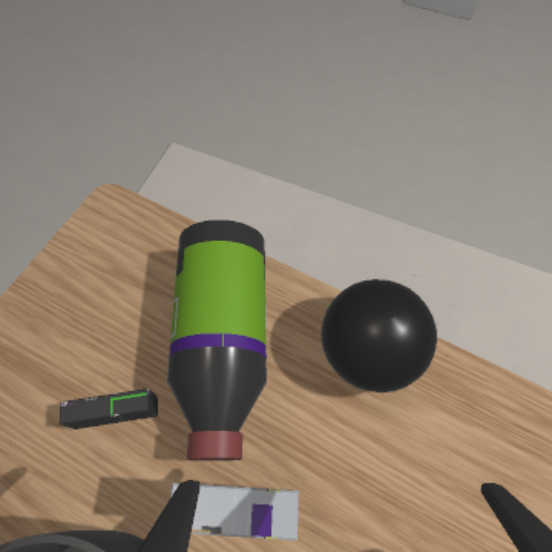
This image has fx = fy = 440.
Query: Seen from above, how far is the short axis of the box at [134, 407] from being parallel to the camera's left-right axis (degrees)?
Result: 81
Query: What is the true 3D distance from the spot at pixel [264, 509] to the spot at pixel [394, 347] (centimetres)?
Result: 10.1
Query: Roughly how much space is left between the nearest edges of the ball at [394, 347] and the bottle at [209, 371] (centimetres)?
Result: 3.3
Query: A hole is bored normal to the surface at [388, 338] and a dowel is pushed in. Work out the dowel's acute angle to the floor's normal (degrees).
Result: 21
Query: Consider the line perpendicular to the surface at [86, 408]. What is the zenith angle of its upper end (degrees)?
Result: 0
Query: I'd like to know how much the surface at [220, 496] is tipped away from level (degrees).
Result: 2
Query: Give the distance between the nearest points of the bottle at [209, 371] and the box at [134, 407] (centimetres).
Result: 1.3
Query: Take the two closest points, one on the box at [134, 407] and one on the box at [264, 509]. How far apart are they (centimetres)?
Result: 4.7
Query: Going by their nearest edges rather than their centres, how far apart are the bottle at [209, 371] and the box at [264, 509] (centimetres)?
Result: 1.2
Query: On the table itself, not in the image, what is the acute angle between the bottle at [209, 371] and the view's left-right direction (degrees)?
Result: 89
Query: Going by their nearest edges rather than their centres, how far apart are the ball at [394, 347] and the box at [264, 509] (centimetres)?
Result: 6.5
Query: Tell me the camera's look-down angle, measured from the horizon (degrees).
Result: 64
